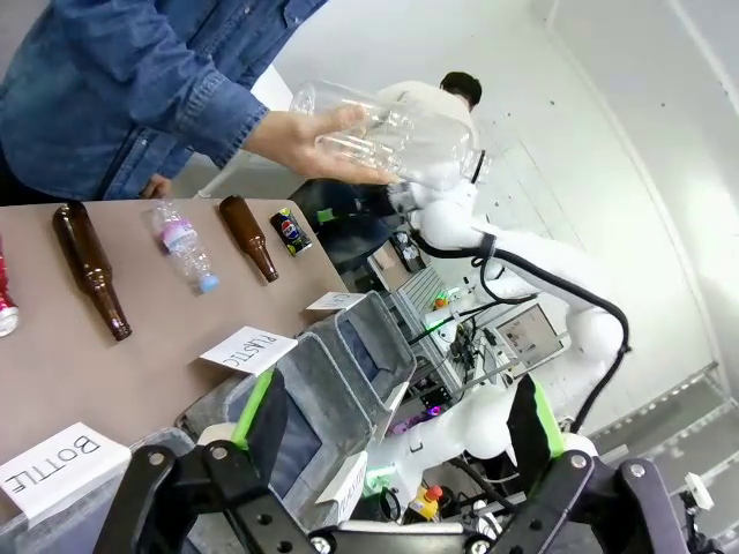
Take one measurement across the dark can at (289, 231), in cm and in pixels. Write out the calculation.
True span ≈ 11.0 cm
Opposite edges: (277, 212), (302, 250)
Span in pixels = √((302 - 277)² + (250 - 212)²) = 45 px
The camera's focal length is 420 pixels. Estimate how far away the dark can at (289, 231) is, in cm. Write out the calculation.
Distance from the camera = focal length × true span / span in pixels = 420 × 11.0 / 45 = 102.7 cm
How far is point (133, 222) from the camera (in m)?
0.602
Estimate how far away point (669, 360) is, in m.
3.052
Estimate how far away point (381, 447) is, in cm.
102.4
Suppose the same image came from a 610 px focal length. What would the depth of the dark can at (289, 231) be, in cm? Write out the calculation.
Distance from the camera = focal length × true span / span in pixels = 610 × 11.0 / 45 = 149.1 cm
